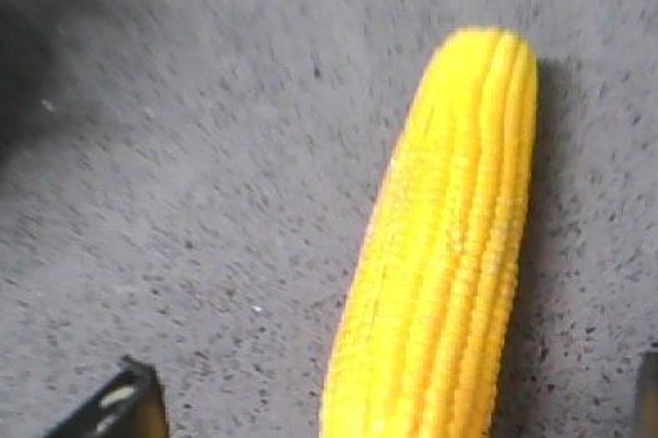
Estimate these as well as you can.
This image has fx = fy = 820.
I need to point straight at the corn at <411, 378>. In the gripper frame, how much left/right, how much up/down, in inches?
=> 0.2 to the right and 2.3 down
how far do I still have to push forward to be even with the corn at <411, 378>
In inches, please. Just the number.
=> 3.9
